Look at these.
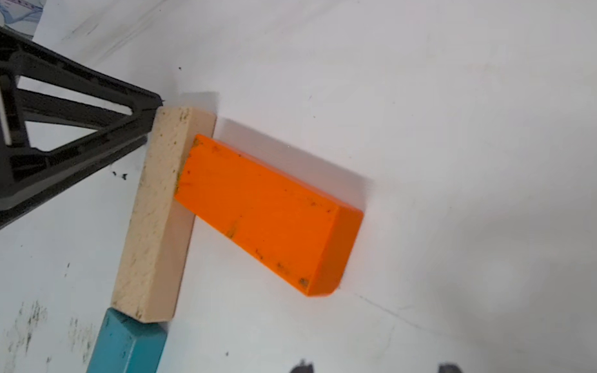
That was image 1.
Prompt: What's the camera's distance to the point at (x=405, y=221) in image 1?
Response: Approximately 5.2 inches

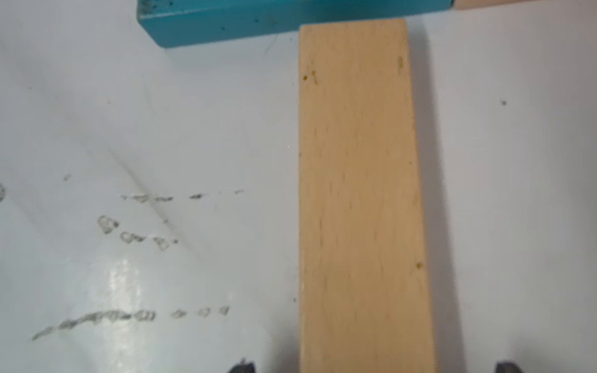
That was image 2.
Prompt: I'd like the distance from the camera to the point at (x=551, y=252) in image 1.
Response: Approximately 4.1 inches

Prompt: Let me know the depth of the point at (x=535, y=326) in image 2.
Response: Approximately 3.9 inches

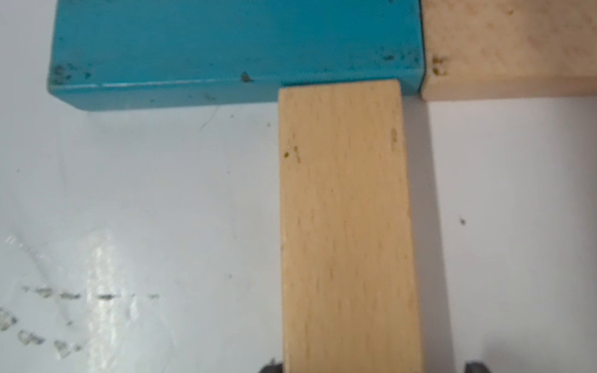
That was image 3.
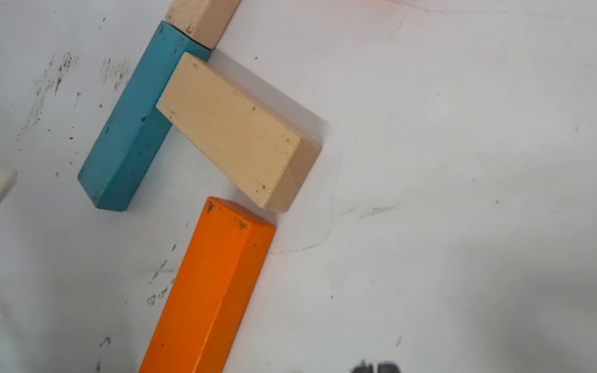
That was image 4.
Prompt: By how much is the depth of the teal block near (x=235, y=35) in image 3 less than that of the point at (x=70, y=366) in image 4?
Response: 5.2 inches

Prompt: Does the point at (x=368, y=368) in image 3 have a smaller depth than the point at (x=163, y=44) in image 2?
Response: Yes

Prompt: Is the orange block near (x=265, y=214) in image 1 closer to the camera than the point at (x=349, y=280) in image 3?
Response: No

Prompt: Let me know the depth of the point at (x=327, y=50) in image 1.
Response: Approximately 6.7 inches

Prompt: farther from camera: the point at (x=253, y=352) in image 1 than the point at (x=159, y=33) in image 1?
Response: No

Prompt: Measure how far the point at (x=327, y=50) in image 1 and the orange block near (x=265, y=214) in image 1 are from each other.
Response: Approximately 2.6 inches

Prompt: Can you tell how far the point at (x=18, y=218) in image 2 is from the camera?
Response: Approximately 5.1 inches

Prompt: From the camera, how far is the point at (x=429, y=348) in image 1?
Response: Approximately 4.8 inches

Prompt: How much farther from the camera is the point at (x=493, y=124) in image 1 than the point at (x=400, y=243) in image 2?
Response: 0.8 inches

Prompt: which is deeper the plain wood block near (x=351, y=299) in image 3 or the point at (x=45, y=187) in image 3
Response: The point at (x=45, y=187) in image 3

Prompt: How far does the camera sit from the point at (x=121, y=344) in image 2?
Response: Approximately 4.6 inches

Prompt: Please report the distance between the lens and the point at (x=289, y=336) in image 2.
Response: Approximately 4.3 inches

